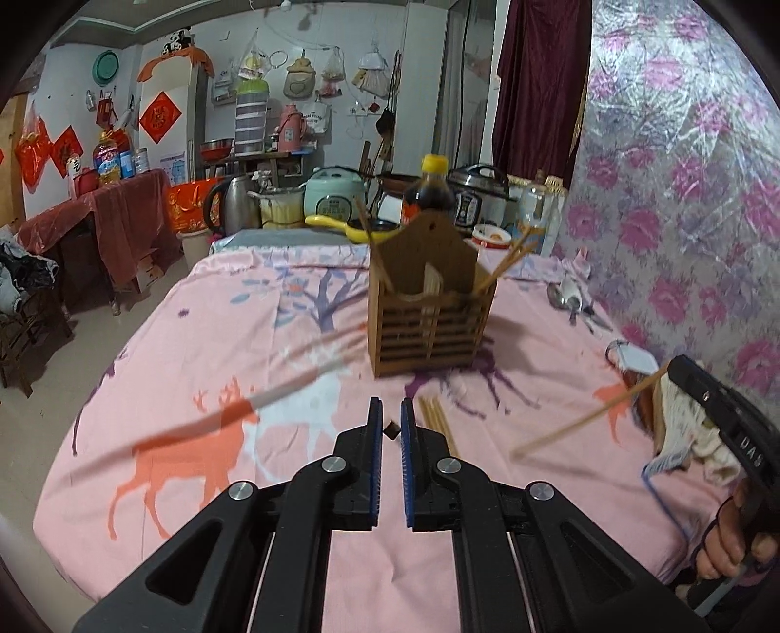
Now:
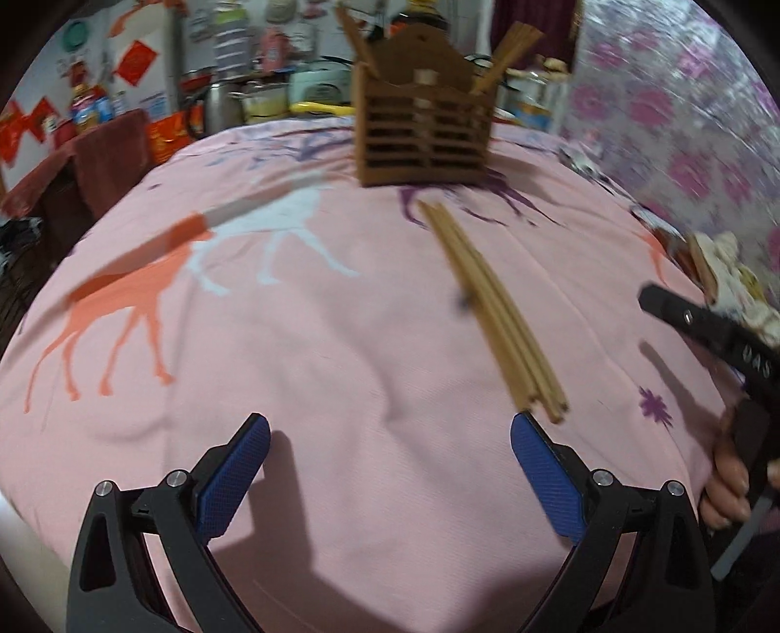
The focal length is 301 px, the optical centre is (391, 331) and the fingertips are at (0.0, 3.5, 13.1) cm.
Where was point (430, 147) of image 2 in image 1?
[432, 344]
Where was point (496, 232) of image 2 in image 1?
[475, 428]
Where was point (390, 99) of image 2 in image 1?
[401, 310]
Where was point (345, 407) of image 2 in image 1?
[372, 571]
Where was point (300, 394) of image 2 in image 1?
[347, 564]
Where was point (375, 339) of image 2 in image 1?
[387, 531]
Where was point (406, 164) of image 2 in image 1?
[411, 357]
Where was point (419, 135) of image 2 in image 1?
[423, 335]
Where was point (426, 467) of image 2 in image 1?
[412, 600]
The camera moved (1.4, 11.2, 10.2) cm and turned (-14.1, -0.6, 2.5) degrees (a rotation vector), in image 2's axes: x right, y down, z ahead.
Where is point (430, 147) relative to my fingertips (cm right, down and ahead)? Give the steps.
In image 1: (432, 344)
Lens distortion: too large to triangulate
Depth by eye ≈ 26.7 cm
Right of the camera ≈ 4.0 cm
Down from the camera ≈ -19.0 cm
Offset = (right, down, depth) - fingertips = (4.0, -19.0, 26.7) - (0.0, 3.5, 13.1) = (4.0, -22.5, 13.6) cm
Would the fingertips close on that exact spot? no
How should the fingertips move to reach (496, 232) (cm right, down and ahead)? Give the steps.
In image 1: (475, 428)
Lens distortion: too large to triangulate
Depth by eye ≈ 24.0 cm
Right of the camera ≈ 9.0 cm
Down from the camera ≈ -8.6 cm
Offset = (right, down, depth) - fingertips = (9.0, -8.6, 24.0) - (0.0, 3.5, 13.1) = (9.0, -12.1, 10.9) cm
Would the fingertips close on that exact spot? no
